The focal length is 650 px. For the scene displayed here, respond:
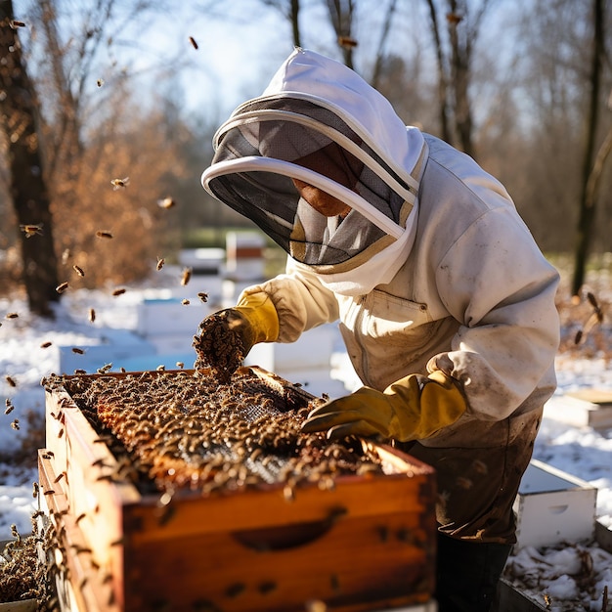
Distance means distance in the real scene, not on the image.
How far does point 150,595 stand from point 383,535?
0.49m

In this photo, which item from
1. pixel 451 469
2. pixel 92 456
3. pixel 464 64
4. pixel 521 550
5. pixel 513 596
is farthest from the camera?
pixel 464 64

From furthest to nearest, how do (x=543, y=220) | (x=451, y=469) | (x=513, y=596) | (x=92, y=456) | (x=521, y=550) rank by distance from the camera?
(x=543, y=220) > (x=521, y=550) > (x=513, y=596) > (x=451, y=469) > (x=92, y=456)

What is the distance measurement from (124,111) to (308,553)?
810 inches

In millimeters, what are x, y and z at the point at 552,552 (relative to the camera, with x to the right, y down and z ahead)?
(1280, 1280, 3387)

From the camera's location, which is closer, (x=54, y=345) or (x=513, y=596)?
(x=513, y=596)

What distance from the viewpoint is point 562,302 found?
10914 millimetres

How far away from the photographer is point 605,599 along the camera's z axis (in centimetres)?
254

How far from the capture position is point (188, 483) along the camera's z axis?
142 centimetres

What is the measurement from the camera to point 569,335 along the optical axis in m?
9.30

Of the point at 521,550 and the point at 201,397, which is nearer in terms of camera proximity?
the point at 201,397

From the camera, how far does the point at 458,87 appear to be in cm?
1002

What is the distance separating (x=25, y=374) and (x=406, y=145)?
224 inches

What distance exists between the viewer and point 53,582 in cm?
207

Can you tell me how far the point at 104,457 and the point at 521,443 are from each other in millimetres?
1371

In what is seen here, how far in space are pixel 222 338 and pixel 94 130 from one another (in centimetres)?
1748

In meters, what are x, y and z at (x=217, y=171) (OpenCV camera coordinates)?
(-0.26, -0.40, 1.95)

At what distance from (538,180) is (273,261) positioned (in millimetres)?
10616

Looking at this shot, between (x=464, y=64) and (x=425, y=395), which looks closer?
(x=425, y=395)

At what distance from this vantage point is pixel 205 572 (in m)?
1.31

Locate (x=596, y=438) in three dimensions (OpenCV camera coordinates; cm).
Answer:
(223, 101, 500)

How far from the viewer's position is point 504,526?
7.32 ft

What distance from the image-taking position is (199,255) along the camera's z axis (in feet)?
41.1
